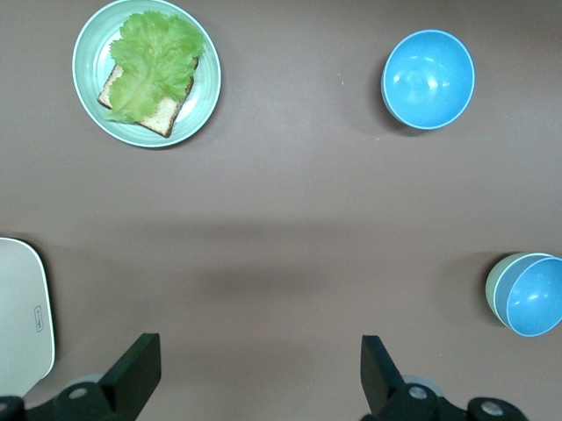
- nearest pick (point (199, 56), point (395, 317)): point (199, 56)
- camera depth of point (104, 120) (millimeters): 473
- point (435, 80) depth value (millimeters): 511
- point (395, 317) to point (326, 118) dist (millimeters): 351
